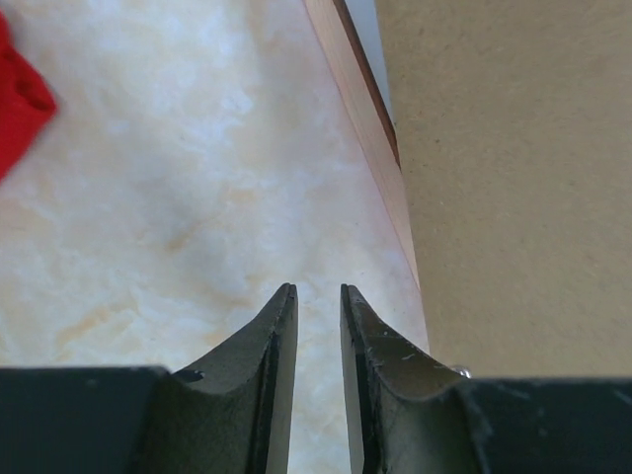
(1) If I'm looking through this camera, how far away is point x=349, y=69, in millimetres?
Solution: 257 millimetres
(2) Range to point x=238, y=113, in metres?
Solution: 0.270 metres
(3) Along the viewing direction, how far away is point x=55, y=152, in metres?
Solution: 0.284 metres
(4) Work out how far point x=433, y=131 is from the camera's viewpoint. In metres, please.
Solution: 0.142 metres
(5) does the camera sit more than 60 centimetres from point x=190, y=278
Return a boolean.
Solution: false
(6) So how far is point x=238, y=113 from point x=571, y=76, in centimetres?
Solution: 19.2 centimetres
